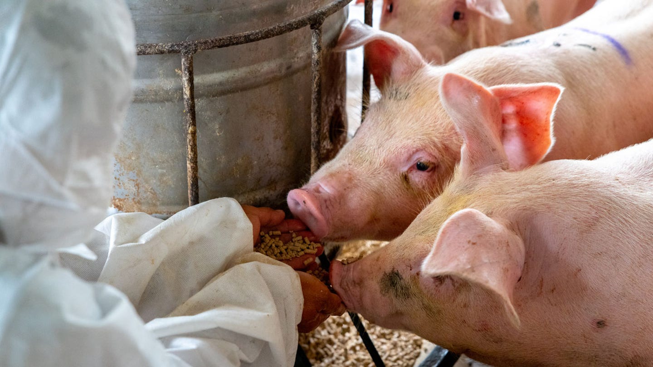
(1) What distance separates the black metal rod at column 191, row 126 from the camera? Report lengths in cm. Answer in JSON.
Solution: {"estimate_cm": 171}
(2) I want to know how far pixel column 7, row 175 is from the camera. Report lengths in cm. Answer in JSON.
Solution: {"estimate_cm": 120}
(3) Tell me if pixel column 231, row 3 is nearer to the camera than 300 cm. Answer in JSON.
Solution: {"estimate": true}
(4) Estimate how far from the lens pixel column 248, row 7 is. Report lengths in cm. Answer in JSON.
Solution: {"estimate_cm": 171}
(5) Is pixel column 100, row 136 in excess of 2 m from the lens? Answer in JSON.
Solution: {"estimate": false}
